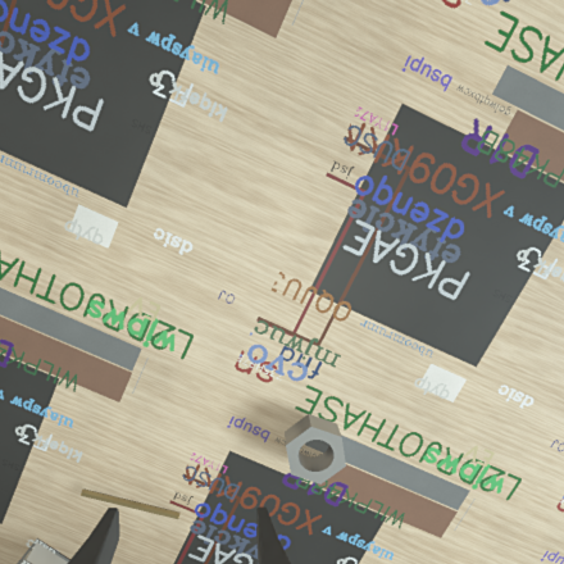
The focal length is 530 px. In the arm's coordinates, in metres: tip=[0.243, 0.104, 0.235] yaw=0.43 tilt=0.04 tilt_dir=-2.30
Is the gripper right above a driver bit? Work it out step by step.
Driver bit: pixel (130, 504)
Going straight down, the gripper lands at: (229, 309)
Gap right in the image ~ -0.061 m
Gap up in the image ~ -0.124 m
Image right, in the arm's axes = (cos(yaw), sin(yaw)) = (cos(0.43), sin(0.43)) = (0.909, 0.417)
Image up, in the arm's axes = (-sin(yaw), cos(yaw)) = (-0.417, 0.909)
Move = gap right * image right + gap up * image up = -0.061 * (0.909, 0.417) + (-0.124) * (-0.417, 0.909) = (-0.004, -0.138) m
Goal = tip + move = (0.243, 0.104) + (-0.004, -0.138) = (0.239, -0.034) m
Length of the move = sqrt((-0.004)**2 + (-0.138)**2) = 0.138 m
Lined up (within 0.02 m)? 0.138 >= 0.02, so no
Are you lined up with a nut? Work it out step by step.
Nut: pixel (322, 462)
Going straight down, the gripper lands at: (229, 309)
Gap right in the image ~ 0.056 m
Gap up in the image ~ -0.089 m
Image right, in the arm's axes = (cos(yaw), sin(yaw)) = (cos(0.43), sin(0.43)) = (0.909, 0.417)
Image up, in the arm's axes = (-sin(yaw), cos(yaw)) = (-0.417, 0.909)
Move = gap right * image right + gap up * image up = 0.056 * (0.909, 0.417) + (-0.089) * (-0.417, 0.909) = (0.088, -0.058) m
Goal = tip + move = (0.243, 0.104) + (0.088, -0.058) = (0.331, 0.046) m
Length of the move = sqrt(0.088**2 + (-0.058)**2) = 0.105 m
Lined up (within 0.02 m)? 0.105 >= 0.02, so no
